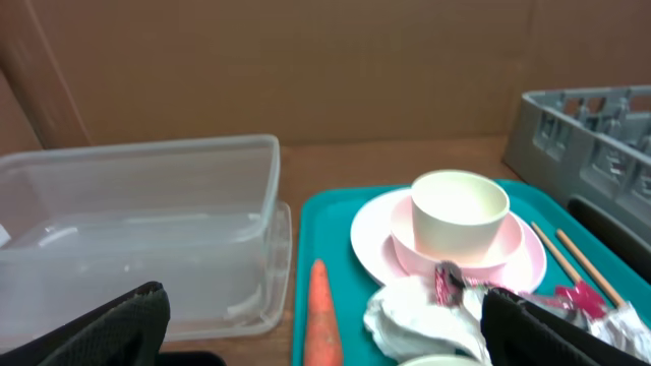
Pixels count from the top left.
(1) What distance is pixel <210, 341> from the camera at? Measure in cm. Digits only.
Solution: 26.8
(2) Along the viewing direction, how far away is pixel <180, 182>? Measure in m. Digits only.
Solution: 0.396
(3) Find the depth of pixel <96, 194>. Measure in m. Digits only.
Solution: 0.397
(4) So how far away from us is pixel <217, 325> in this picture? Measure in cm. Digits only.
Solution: 27.4
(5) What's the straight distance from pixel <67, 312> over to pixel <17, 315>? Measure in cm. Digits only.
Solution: 3.8
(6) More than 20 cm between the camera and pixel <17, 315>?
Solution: Yes
